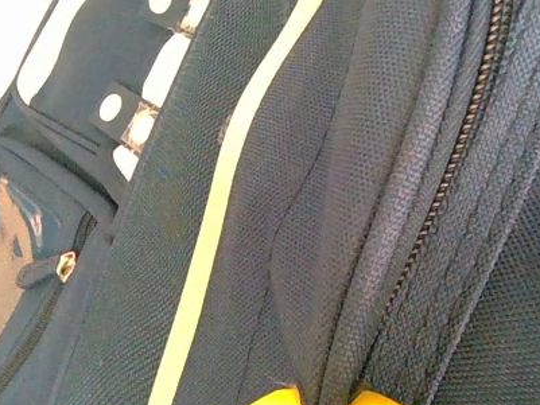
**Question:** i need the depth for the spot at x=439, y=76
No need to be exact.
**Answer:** approximately 8 centimetres

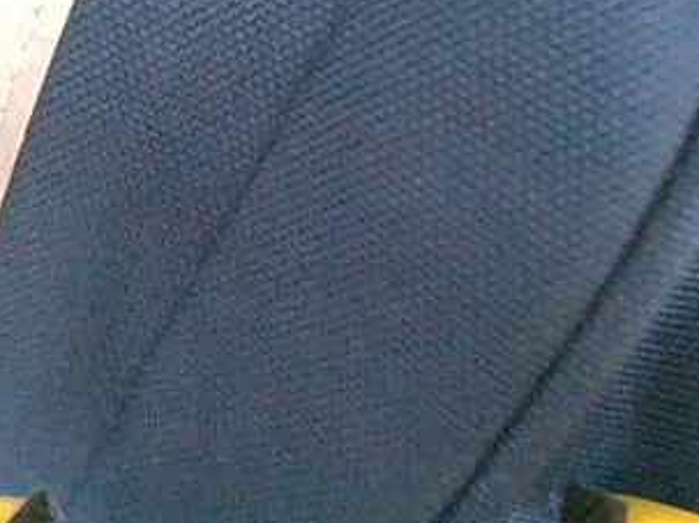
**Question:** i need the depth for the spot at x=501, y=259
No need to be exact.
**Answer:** approximately 9 centimetres

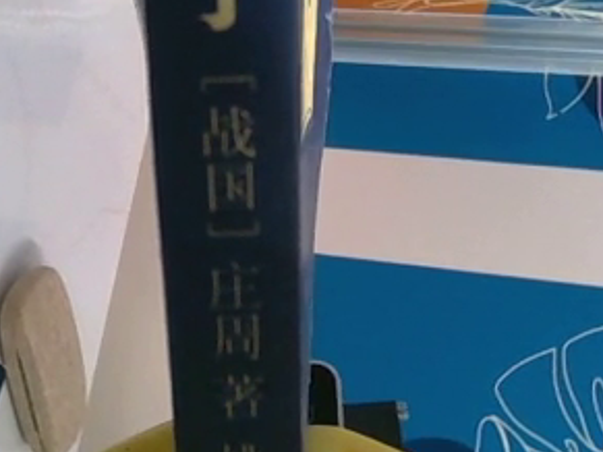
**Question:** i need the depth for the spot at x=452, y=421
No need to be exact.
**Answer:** approximately 75 centimetres

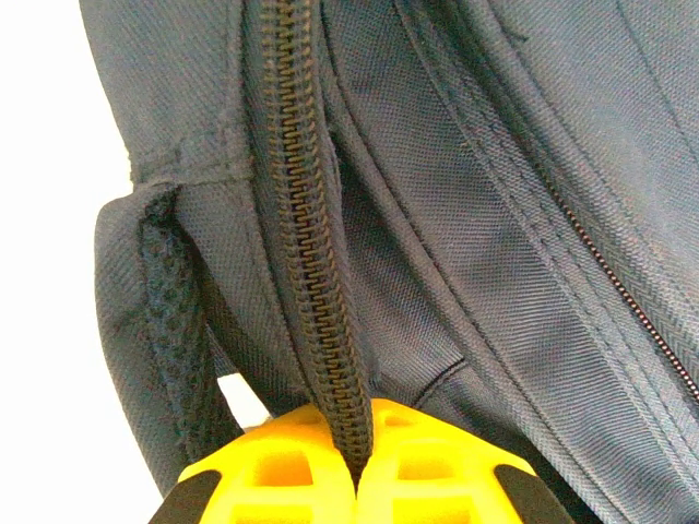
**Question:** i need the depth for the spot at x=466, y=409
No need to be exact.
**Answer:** approximately 10 centimetres

